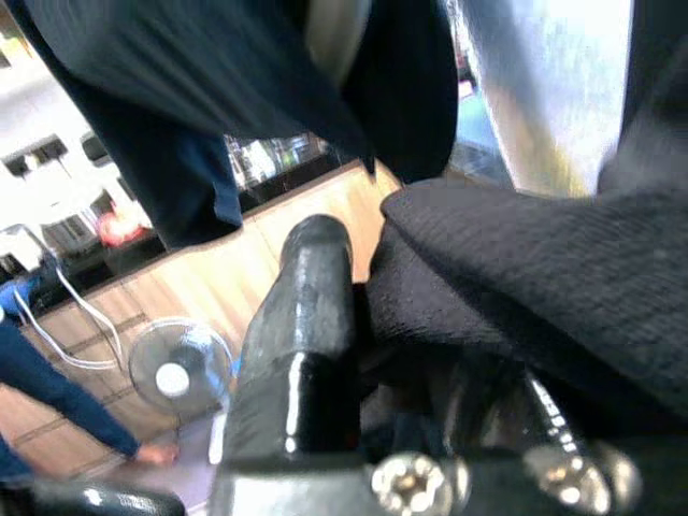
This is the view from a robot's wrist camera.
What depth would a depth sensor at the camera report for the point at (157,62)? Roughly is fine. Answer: 35 centimeters
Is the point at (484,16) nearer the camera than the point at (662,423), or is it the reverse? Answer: the point at (662,423)
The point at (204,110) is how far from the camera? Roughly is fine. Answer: 39 centimeters
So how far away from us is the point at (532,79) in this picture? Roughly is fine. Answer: 23 centimeters
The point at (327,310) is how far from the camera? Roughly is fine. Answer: 6 centimeters
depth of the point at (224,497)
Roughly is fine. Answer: 5 centimeters
